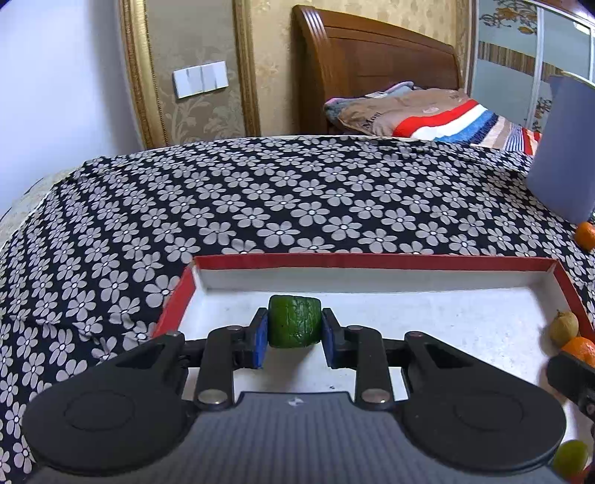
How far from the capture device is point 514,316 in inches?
6.80

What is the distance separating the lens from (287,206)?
29.9 cm

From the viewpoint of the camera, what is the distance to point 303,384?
15.5 cm

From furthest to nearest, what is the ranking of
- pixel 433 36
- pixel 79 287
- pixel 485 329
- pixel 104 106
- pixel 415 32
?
1. pixel 433 36
2. pixel 415 32
3. pixel 104 106
4. pixel 79 287
5. pixel 485 329

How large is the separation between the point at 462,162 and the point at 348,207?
0.262 m

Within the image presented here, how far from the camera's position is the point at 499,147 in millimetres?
1061

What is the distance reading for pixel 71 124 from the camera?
55.9 centimetres

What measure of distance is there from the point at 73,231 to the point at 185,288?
0.861ft

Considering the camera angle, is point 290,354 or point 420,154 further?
point 420,154

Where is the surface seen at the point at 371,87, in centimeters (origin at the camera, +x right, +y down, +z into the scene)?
(35.4, -73.8, 110.0)

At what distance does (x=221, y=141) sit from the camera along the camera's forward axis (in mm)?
476

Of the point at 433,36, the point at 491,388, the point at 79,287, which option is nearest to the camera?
the point at 491,388

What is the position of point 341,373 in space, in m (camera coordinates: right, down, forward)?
(0.029, 0.078, 0.159)

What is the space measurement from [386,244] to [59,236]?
41.3 cm

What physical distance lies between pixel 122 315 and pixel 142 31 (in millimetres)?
756

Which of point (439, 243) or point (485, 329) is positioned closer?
point (485, 329)

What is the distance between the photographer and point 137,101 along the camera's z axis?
608 millimetres

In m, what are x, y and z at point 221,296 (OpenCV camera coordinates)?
(-0.054, 0.037, 0.202)

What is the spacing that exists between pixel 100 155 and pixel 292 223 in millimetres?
767

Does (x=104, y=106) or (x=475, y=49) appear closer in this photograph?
(x=104, y=106)

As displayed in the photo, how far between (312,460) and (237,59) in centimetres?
98.3

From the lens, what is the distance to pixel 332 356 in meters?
0.098

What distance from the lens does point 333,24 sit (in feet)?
2.827
